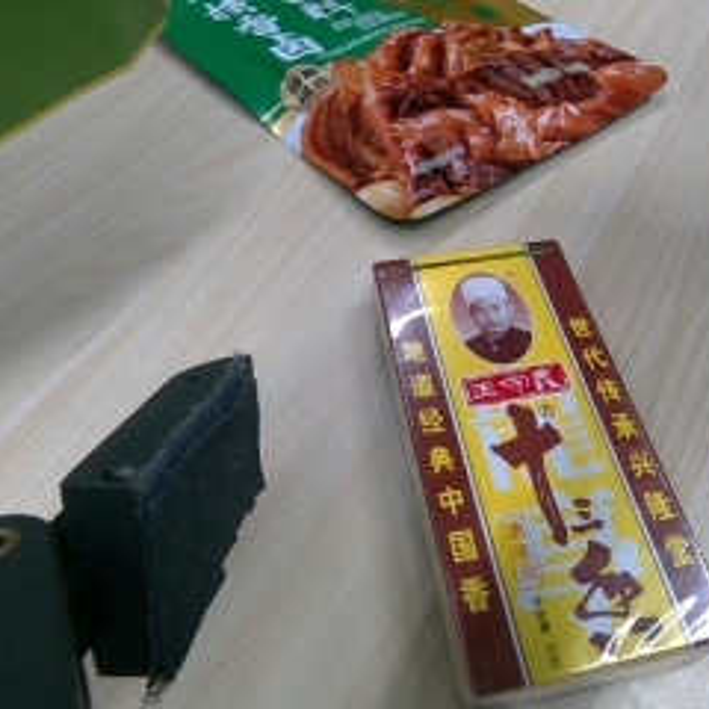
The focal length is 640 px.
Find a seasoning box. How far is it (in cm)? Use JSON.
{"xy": [583, 607], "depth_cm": 13.5}
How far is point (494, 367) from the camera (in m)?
0.17
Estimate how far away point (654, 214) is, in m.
0.24
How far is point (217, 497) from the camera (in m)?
0.08
